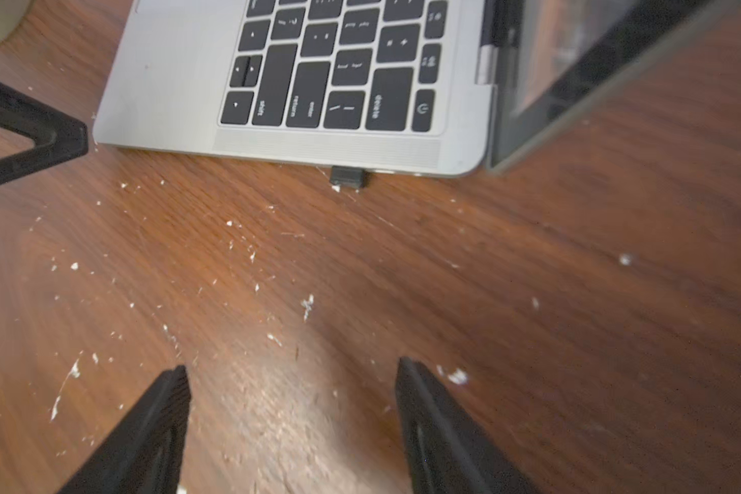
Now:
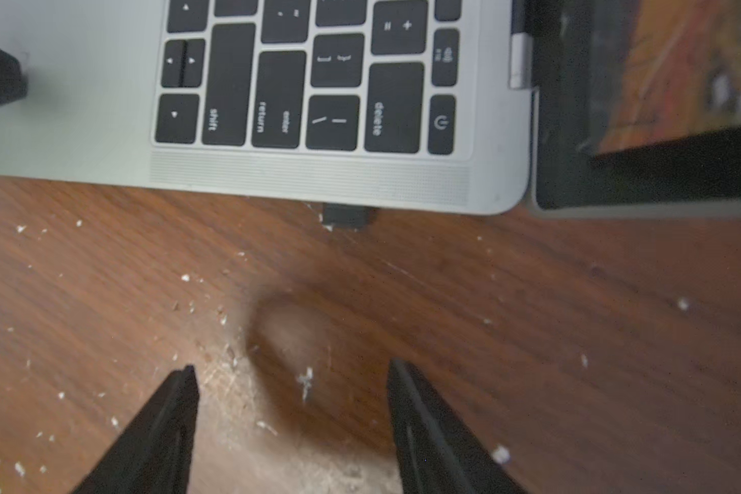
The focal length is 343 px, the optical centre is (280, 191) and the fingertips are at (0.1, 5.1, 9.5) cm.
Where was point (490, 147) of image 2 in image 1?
[457, 125]
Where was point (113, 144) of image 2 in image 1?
[192, 125]
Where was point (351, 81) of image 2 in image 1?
[360, 81]
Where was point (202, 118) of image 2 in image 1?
[254, 107]
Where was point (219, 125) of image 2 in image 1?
[265, 112]
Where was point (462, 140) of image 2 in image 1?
[437, 121]
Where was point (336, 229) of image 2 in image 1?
[342, 190]
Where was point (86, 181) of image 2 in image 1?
[170, 150]
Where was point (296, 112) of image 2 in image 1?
[319, 102]
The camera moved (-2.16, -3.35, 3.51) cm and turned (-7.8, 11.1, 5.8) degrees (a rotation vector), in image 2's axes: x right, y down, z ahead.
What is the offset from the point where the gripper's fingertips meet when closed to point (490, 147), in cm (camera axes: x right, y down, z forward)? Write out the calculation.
Match in image 1: (457, 125)
Lens distortion: small
With the camera's turn undone = (457, 125) rotated by (7.8, -11.1, -5.8) degrees = (375, 68)
Shift in x = 375 - 490 = -115 px
Pixels from centre = 375 - 280 = 95 px
Depth = (focal length * move right - pixels from centre * move ahead) / shift = (343 * (-2.16) - 95 * 3.51) / (-115) = (-740.88 - 333.45) / (-115) = -1074.33 / (-115) = 9.3 cm
Right of the camera = (x - centre x) * depth / focal length = (490 - 280) * 9.3 / 343 = 5.7 cm
Down from the camera = (y - centre y) * depth / focal length = (147 - 191) * 9.3 / 343 = -1.2 cm
Offset = (right, down, depth) - fingertips = (5.7, -1.2, 9.3) - (0.1, 5.1, 9.5) = (5.6, -6.3, -0.2) cm
Between the fingers? no
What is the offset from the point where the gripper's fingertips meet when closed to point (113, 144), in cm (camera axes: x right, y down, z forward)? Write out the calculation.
Match in image 1: (192, 125)
Lens distortion: small
With the camera's turn undone = (192, 125) rotated by (7.8, -11.1, -5.8) degrees = (102, 82)
Shift in y = 82 - 144 = -62 px
Pixels from centre = 82 - 191 = -109 px
Depth = (focal length * move down - pixels from centre * move ahead) / shift = (343 * (-3.35) - (-109) * 3.51) / (-62) = (-1149.05 - (-382.59)) / (-62) = -766.46 / (-62) = 12.4 cm
Right of the camera = (x - centre x) * depth / focal length = (113 - 280) * 12.4 / 343 = -6.0 cm
Down from the camera = (y - centre y) * depth / focal length = (144 - 191) * 12.4 / 343 = -1.7 cm
Offset = (right, down, depth) - fingertips = (-6.0, -1.7, 12.4) - (0.1, 5.1, 9.5) = (-6.1, -6.8, 2.9) cm
Between the fingers? no
